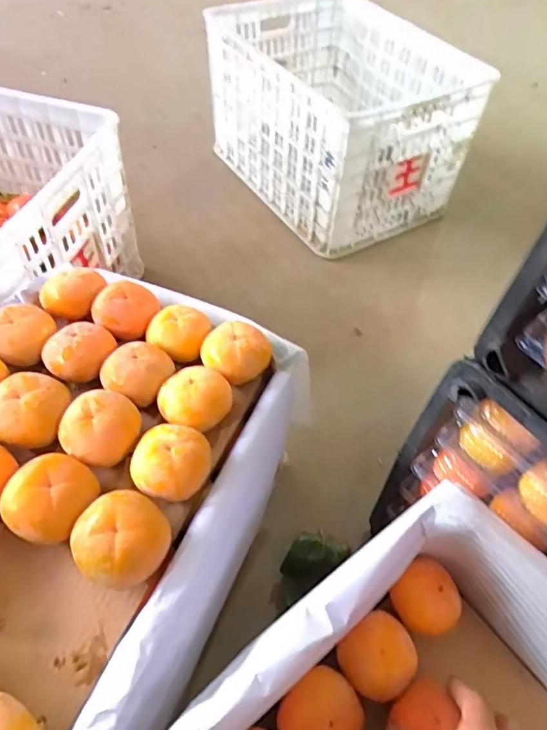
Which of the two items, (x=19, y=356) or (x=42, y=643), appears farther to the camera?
(x=19, y=356)

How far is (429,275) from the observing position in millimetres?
896

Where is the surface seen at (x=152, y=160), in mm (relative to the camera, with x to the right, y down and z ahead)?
(-277, -467, 1151)

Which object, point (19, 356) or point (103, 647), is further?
point (19, 356)

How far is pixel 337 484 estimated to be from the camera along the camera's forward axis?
689 millimetres

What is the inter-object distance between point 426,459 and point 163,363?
27.1 cm

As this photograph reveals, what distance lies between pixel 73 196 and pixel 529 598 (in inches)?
25.29

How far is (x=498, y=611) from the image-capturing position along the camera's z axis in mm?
434

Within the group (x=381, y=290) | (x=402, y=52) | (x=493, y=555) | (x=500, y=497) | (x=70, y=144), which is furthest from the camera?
(x=402, y=52)

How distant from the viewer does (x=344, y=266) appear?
35.50 inches

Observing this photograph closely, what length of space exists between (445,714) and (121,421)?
33.6 centimetres

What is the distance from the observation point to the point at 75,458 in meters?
0.400

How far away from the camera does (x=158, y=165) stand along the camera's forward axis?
3.801ft

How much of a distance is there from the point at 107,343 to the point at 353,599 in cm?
30.2

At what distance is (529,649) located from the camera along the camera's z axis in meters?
0.419

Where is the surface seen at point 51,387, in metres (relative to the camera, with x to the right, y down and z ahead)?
(-0.187, 0.019, 0.427)

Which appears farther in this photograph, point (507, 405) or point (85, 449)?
point (85, 449)

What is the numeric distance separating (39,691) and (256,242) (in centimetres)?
77.5

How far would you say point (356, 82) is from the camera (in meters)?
1.148

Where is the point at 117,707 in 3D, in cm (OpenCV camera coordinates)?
(-9.6, 21.2, 31.5)

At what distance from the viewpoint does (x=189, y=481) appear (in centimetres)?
38.9

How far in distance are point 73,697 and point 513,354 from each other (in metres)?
0.381

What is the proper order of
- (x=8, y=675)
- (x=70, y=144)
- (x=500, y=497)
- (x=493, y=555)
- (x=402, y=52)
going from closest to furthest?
(x=8, y=675)
(x=493, y=555)
(x=500, y=497)
(x=70, y=144)
(x=402, y=52)
